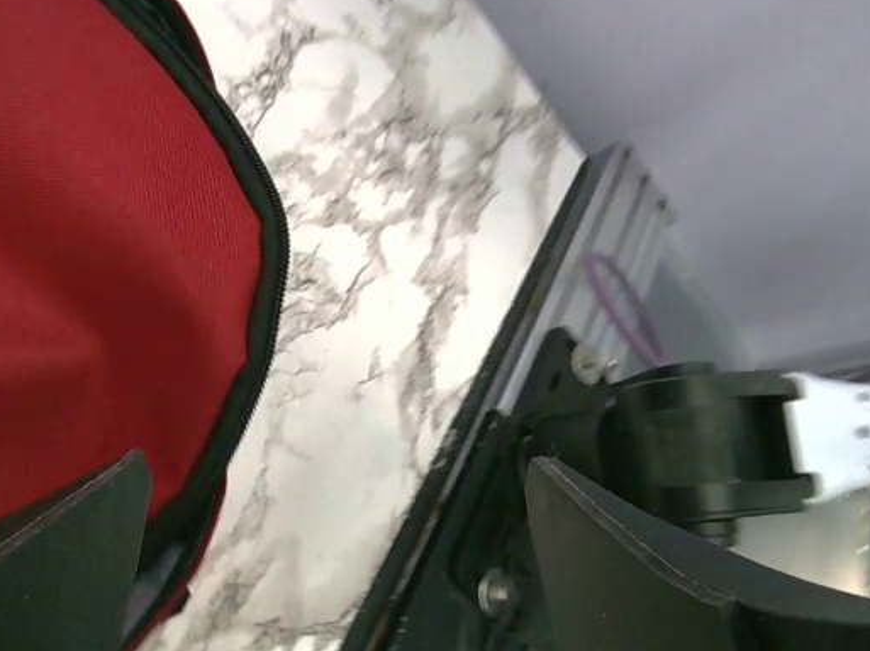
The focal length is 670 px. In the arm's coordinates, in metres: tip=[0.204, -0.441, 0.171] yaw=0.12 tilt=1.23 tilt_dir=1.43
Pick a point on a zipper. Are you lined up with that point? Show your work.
Zipper: at (175, 24)
Spot straight below the gripper: (225, 497)
Offset right in the image ≈ -0.031 m
Offset up in the image ≈ 0.147 m
Image right, in the arm's axes = (cos(yaw), sin(yaw)) = (cos(0.12), sin(0.12)) = (0.993, 0.120)
Image up, in the arm's axes = (-sin(yaw), cos(yaw)) = (-0.120, 0.993)
Move = offset right × image right + offset up × image up = -0.031 × (0.993, 0.120) + 0.147 × (-0.120, 0.993) = (-0.048, 0.142) m
Target = tip + move = (0.204, -0.441) + (-0.048, 0.142) = (0.156, -0.299) m
Distance to move = √((-0.048)² + 0.142²) = 0.150 m
Lined up (within 0.02 m)? 0.150 ≥ 0.02, so no
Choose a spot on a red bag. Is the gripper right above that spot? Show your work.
Red bag: at (53, 229)
Spot straight below the gripper: (225, 497)
Offset right in the image ≈ -0.055 m
Offset up in the image ≈ 0.069 m
Image right, in the arm's axes = (cos(yaw), sin(yaw)) = (cos(0.12), sin(0.12)) = (0.993, 0.120)
Image up, in the arm's axes = (-sin(yaw), cos(yaw)) = (-0.120, 0.993)
Move = offset right × image right + offset up × image up = -0.055 × (0.993, 0.120) + 0.069 × (-0.120, 0.993) = (-0.063, 0.062) m
Target = tip + move = (0.204, -0.441) + (-0.063, 0.062) = (0.141, -0.379) m
Distance to move = √((-0.063)² + 0.062²) = 0.088 m
Lined up (within 0.02 m)? 0.088 ≥ 0.02, so no
